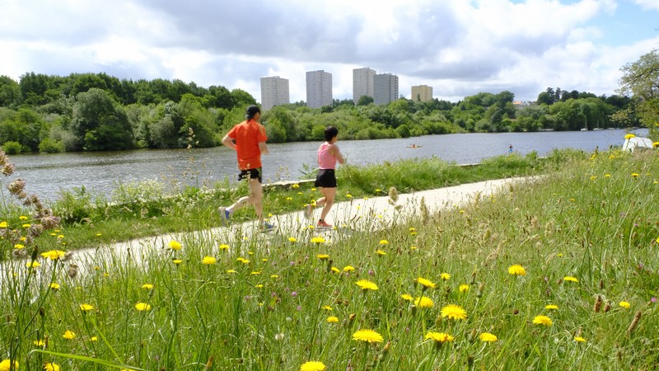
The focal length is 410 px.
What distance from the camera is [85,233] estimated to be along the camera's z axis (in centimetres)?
599

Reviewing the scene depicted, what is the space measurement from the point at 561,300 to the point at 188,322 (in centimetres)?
221

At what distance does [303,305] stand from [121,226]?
5.05 metres

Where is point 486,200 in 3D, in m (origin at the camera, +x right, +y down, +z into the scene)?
(2.38, 0.23, 6.22)

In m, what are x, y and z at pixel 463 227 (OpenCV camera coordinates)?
(1.26, 0.39, 3.85)

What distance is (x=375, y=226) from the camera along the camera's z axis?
4.27m

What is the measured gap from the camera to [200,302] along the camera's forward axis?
2242mm

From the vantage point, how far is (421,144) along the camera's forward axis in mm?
58688

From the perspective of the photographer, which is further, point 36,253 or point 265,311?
point 265,311

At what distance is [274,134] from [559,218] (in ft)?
193

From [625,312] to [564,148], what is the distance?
1966cm

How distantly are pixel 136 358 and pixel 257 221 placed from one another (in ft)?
8.05

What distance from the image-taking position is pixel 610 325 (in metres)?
2.14

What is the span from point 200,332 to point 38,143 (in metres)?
57.3

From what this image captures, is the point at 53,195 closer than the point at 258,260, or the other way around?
the point at 258,260

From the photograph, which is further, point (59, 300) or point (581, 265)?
point (581, 265)

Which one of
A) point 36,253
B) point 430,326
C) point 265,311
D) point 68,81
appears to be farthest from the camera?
point 68,81

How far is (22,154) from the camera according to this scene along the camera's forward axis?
4375cm

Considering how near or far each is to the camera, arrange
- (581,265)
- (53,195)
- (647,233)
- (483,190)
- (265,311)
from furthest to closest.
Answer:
(53,195) > (483,190) > (647,233) > (581,265) > (265,311)

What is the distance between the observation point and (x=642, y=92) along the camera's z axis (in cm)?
2597

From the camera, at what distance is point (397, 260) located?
10.5 ft

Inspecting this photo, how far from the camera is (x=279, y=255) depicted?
3.21 metres

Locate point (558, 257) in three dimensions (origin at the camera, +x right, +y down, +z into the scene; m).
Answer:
(1.79, 0.56, 3.21)
